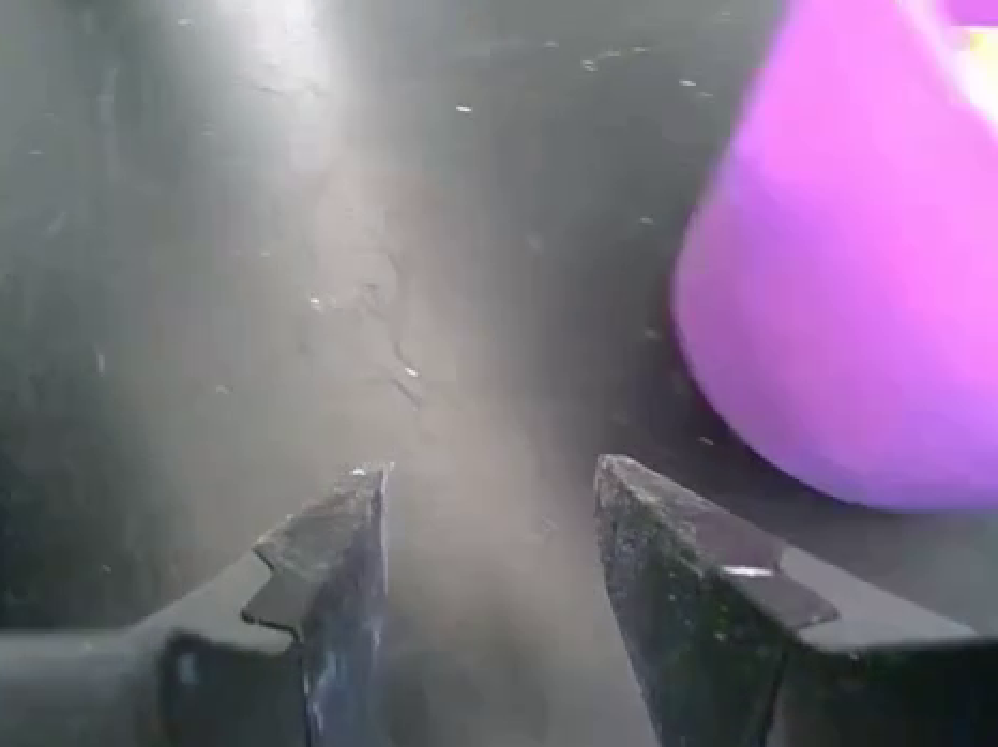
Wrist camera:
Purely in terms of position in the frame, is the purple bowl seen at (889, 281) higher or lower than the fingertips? higher
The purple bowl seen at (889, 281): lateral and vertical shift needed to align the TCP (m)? 0.066 meters right / 0.031 meters up
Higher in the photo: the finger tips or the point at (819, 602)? the finger tips
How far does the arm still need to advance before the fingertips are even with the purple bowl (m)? approximately 0.016 meters
